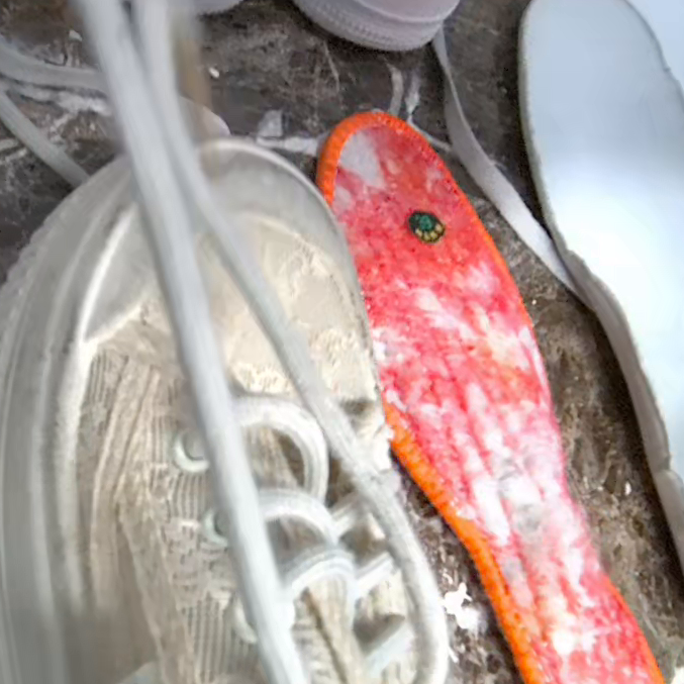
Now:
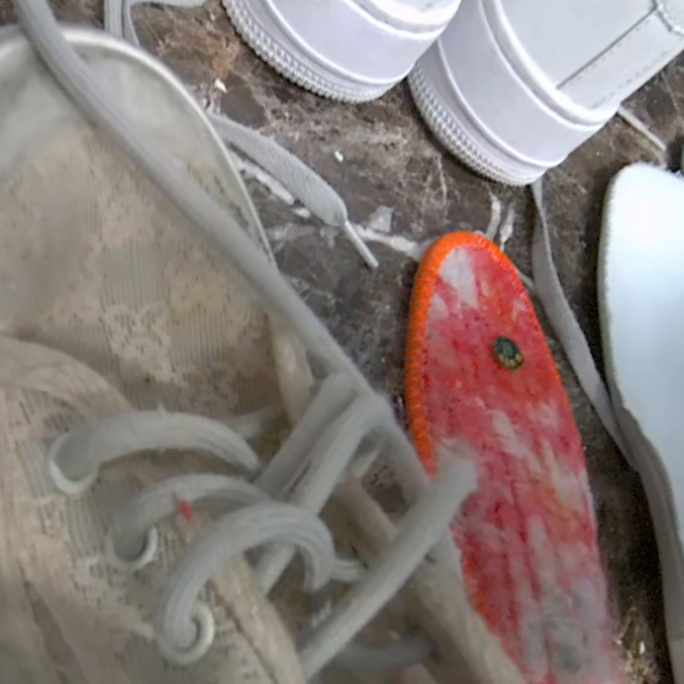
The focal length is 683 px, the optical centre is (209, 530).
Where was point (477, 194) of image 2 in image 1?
[374, 70]
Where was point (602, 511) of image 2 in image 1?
[560, 362]
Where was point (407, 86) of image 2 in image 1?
out of view
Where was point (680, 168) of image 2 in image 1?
out of view
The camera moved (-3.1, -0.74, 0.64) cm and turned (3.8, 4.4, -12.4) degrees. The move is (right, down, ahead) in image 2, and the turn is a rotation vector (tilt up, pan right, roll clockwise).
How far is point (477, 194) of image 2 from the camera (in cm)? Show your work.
In image 1: (374, 70)
Lens distortion: small, but non-square pixels can throw off triangulation
Estimated depth: about 26.5 cm
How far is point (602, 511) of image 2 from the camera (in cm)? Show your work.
In image 1: (560, 362)
Lens distortion: small, but non-square pixels can throw off triangulation
Estimated depth: about 27.0 cm
